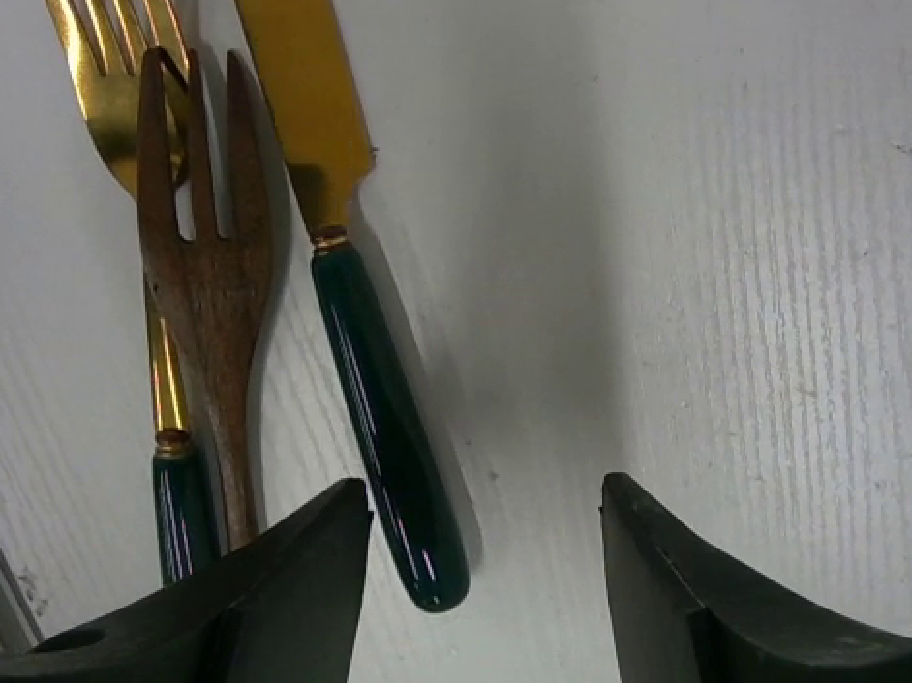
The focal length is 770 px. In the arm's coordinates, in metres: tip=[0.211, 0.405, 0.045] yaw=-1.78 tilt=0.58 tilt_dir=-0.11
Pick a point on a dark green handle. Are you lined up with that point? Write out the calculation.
Dark green handle: at (415, 509)
Spot straight below the gripper: (492, 460)
Error right in the picture ≈ -0.016 m
Error up in the picture ≈ -0.008 m
Picture right, in the arm's axes = (cos(yaw), sin(yaw)) = (cos(-1.78), sin(-1.78)) = (-0.208, -0.978)
Picture up, in the arm's axes = (-sin(yaw), cos(yaw)) = (0.978, -0.208)
Move = error right * picture right + error up * picture up = -0.016 * (-0.208, -0.978) + (-0.008) * (0.978, -0.208) = (-0.004, 0.017) m
Target = tip + move = (0.211, 0.405) + (-0.004, 0.017) = (0.207, 0.422) m
Length of the move = sqrt((-0.004)^2 + 0.017^2) = 0.017 m
Lined up (within 0.02 m)? 0.017 < 0.02, so yes
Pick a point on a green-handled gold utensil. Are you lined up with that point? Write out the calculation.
Green-handled gold utensil: at (105, 55)
Spot straight below the gripper: (492, 460)
Error right in the picture ≈ -0.070 m
Error up in the picture ≈ 0.082 m
Picture right, in the arm's axes = (cos(yaw), sin(yaw)) = (cos(-1.78), sin(-1.78)) = (-0.208, -0.978)
Picture up, in the arm's axes = (-sin(yaw), cos(yaw)) = (0.978, -0.208)
Move = error right * picture right + error up * picture up = -0.070 * (-0.208, -0.978) + 0.082 * (0.978, -0.208) = (0.095, 0.051) m
Target = tip + move = (0.211, 0.405) + (0.095, 0.051) = (0.306, 0.456) m
Length of the move = sqrt(0.095^2 + 0.051^2) = 0.108 m
Lined up (within 0.02 m)? 0.108 >= 0.02, so no
